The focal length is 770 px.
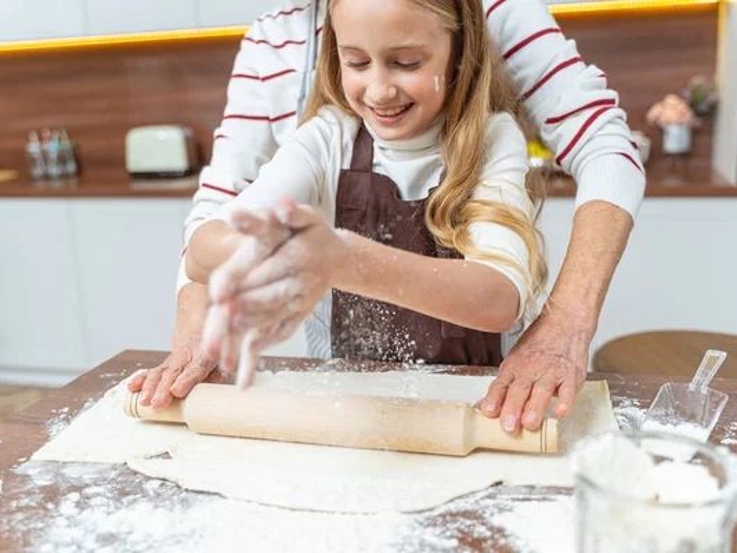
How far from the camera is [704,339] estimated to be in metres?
1.59

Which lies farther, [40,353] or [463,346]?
[40,353]

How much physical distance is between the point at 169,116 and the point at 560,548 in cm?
267

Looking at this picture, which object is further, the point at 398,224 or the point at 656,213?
the point at 656,213

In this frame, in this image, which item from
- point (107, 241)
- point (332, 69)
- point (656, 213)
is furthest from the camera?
point (107, 241)

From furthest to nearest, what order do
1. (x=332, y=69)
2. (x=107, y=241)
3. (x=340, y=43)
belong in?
(x=107, y=241), (x=332, y=69), (x=340, y=43)

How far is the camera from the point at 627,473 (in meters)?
0.62

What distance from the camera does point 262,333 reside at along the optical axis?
2.28 feet

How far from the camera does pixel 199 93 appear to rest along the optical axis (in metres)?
2.95

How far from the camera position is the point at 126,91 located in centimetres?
304

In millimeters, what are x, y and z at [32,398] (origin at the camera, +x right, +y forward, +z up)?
(-1220, 2789, -444)

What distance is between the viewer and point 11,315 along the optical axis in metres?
2.84

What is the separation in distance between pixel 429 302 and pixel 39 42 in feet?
8.16

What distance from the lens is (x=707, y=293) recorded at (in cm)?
221

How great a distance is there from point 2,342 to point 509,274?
2.51 m

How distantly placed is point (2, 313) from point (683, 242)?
2.36 metres

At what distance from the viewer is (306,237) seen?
2.35 ft

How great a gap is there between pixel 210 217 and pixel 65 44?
225 centimetres

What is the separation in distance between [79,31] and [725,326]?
7.69ft

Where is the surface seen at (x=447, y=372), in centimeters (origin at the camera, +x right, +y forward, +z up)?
(11, 109, -14)

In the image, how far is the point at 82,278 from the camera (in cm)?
273

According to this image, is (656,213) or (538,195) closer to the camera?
(538,195)

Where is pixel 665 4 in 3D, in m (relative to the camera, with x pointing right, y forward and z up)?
(0.95, 2.44, 0.86)
